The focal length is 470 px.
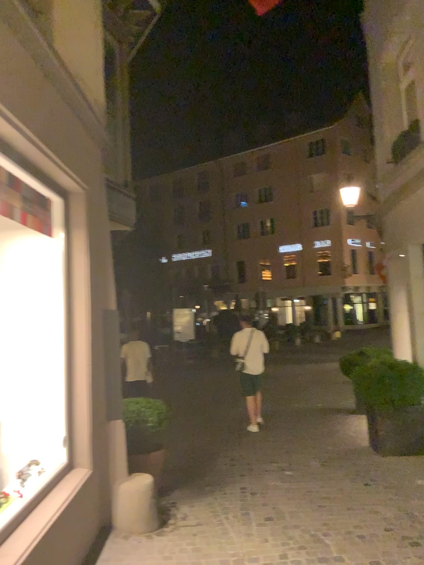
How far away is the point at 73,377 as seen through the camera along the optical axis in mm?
3822

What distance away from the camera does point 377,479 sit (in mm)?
4770

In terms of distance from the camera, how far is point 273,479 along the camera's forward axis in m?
4.88

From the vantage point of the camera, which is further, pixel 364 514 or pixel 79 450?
pixel 364 514

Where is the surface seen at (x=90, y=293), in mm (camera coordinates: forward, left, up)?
(3992, 1020, -146)

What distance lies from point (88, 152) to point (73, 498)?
8.34 feet

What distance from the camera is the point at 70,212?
3828 mm

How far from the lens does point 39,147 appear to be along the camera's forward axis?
2.86 metres

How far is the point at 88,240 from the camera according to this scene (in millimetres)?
3967

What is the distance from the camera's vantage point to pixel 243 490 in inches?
184

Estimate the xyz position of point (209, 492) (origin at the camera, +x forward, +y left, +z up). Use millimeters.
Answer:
(4684, 13, -2144)

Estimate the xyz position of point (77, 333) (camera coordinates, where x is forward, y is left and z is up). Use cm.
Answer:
(389, 110, -47)

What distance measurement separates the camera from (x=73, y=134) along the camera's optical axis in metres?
3.37

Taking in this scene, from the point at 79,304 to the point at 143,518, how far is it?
1.86 metres

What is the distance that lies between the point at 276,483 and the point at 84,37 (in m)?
4.41

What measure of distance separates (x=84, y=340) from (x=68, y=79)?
201 centimetres

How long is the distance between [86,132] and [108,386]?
7.04ft

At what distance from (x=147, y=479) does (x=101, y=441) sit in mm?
525

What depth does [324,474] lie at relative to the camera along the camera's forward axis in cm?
493
